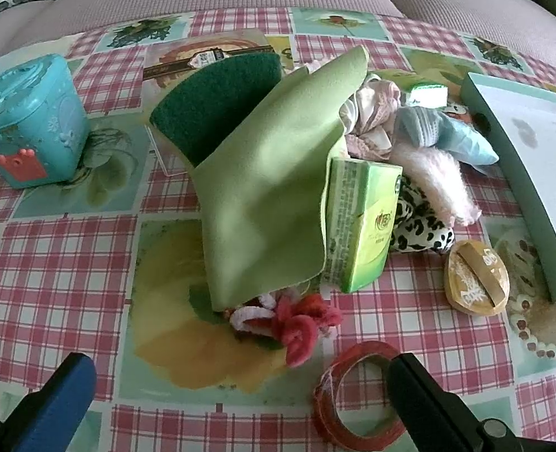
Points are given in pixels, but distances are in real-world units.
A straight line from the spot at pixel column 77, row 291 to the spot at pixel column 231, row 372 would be 11.0 cm long.
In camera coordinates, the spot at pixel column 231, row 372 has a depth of 16.6 cm.
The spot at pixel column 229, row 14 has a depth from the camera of 37.5 cm.
